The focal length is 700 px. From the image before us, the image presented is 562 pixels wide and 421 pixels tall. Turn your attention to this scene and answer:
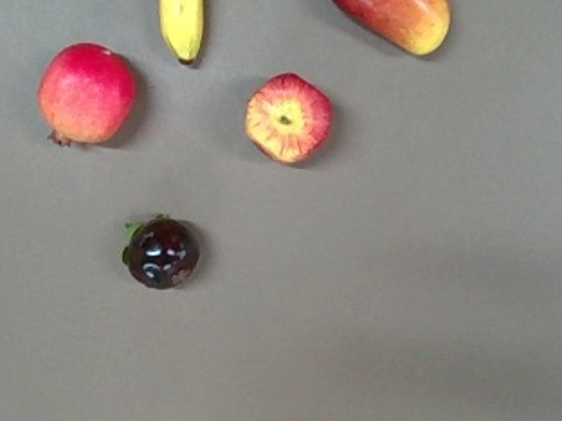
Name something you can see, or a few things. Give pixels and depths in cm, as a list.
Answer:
- dark round fruit (163, 249): 57.4 cm
- plain red fruit (89, 94): 54.8 cm
- small flecked apple (289, 116): 54.2 cm

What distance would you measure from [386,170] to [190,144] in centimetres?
17.2

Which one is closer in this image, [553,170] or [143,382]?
[553,170]

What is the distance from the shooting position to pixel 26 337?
64.1cm

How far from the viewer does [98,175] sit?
620 millimetres

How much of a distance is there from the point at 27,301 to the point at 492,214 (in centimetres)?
42.5

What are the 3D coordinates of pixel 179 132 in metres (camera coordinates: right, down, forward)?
(-0.089, -0.068, 0.613)

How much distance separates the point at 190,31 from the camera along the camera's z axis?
1.868 feet

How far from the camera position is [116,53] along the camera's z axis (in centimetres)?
60.7

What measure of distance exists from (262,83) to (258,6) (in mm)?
64

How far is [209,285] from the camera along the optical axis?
2.055 feet

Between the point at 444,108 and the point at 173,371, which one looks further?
the point at 173,371

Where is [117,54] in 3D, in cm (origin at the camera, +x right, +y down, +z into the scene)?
(-14.0, -13.3, 60.7)

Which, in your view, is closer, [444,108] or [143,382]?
[444,108]

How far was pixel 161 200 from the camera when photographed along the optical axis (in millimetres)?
620

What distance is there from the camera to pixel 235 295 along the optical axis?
626 mm

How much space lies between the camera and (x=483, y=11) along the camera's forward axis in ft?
1.93

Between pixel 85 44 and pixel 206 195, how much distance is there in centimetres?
15.9
